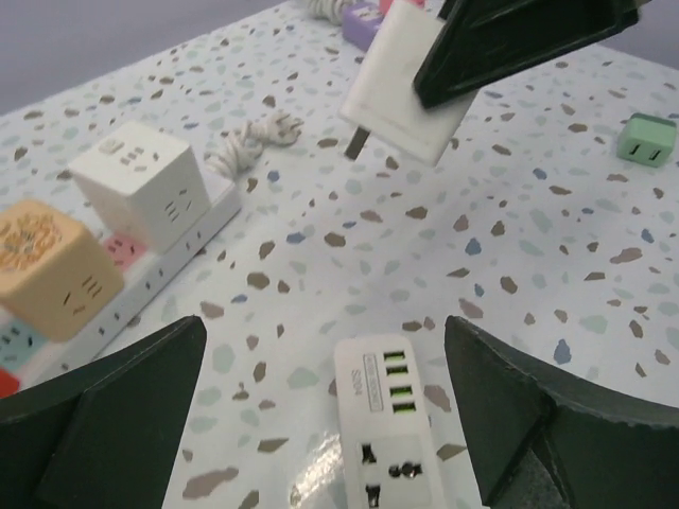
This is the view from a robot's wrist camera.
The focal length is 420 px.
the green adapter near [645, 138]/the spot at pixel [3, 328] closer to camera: the spot at pixel [3, 328]
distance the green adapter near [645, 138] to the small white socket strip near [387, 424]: 0.37 m
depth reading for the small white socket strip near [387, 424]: 0.23 m
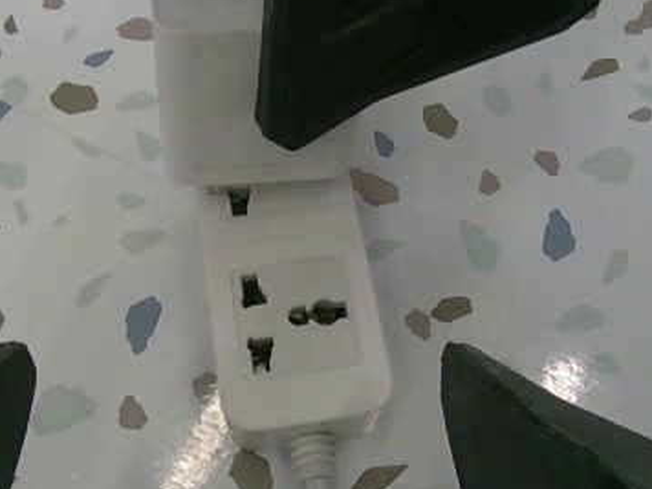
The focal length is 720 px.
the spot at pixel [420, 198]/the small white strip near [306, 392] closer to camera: the small white strip near [306, 392]
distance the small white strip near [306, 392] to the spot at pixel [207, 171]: 0.07 m
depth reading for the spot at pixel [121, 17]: 0.29 m
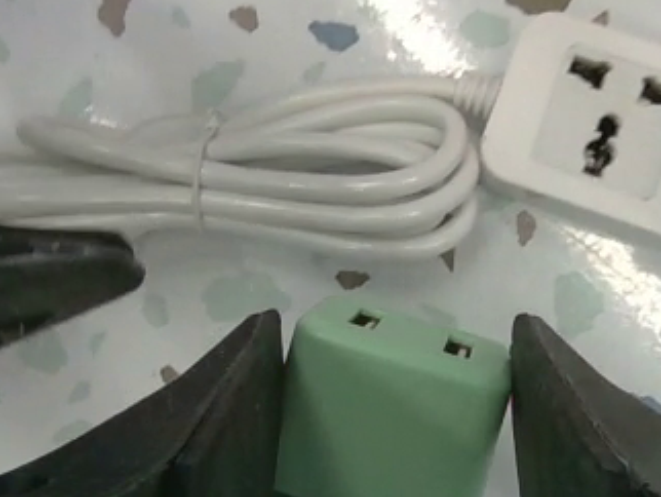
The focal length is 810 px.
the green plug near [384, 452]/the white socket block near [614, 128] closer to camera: the green plug
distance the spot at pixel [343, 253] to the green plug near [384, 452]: 0.09 m
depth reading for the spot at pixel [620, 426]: 0.09 m
